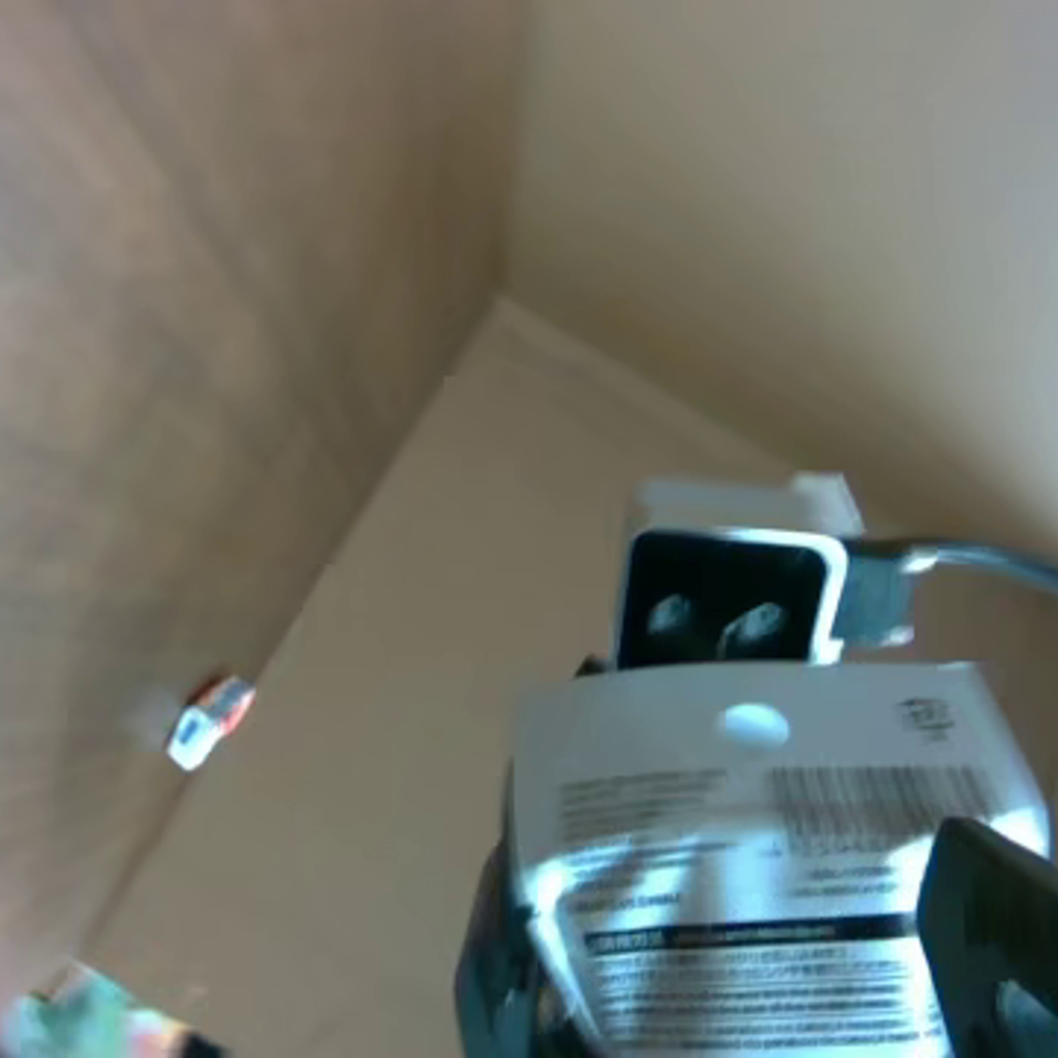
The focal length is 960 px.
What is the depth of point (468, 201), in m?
0.671
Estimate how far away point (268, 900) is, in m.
0.911
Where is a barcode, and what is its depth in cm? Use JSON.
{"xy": [839, 803], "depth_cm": 13.1}
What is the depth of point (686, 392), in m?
0.969
